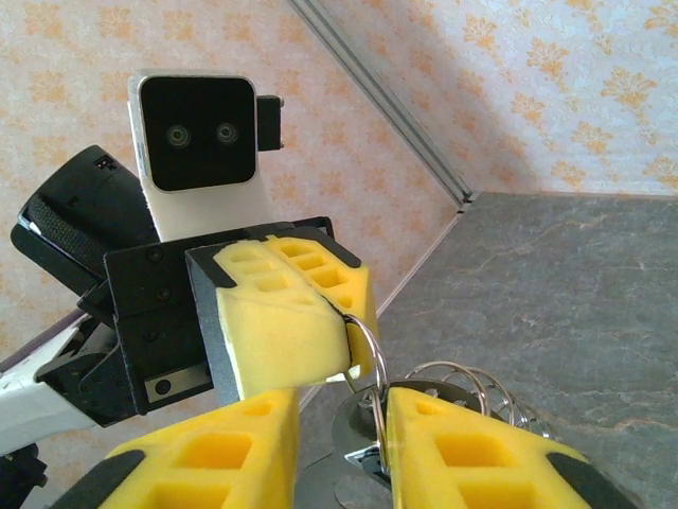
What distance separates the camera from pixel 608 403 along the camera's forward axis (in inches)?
15.70

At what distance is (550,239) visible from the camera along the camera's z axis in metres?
0.604

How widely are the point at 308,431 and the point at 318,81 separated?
62.5cm

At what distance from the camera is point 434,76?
0.666 meters

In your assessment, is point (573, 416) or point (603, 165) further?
point (603, 165)

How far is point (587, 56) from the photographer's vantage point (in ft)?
1.468

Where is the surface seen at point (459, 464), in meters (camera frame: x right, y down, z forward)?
(0.020, 0.038, 0.072)

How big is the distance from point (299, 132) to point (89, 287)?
1.945 feet

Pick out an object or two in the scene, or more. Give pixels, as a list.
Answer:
- keyring (369, 337)

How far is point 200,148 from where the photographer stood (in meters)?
0.156

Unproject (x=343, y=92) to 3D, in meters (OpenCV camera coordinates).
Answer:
(0.001, -0.302, 0.789)

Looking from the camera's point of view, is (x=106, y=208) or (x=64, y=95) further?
(x=64, y=95)

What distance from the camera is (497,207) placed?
757 mm

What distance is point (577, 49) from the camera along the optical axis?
44.9cm

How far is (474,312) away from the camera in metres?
0.615

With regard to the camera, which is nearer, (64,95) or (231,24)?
(64,95)

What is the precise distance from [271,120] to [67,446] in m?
0.811

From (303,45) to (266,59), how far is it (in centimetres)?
7.5
